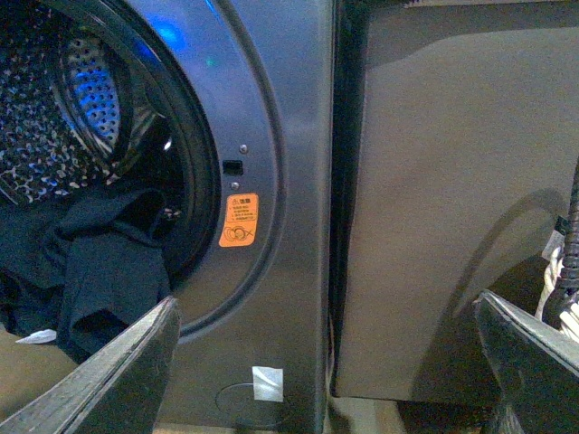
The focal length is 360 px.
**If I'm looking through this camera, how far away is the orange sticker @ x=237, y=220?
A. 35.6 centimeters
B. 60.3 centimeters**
A

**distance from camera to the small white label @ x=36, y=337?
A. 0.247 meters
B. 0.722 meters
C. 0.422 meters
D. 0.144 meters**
C

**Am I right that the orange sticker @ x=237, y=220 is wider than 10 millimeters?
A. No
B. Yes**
B

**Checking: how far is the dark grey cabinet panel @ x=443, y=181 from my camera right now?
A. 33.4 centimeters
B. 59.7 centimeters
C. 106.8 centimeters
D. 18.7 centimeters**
A

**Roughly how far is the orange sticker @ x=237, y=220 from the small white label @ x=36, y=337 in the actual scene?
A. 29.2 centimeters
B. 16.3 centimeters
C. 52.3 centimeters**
A

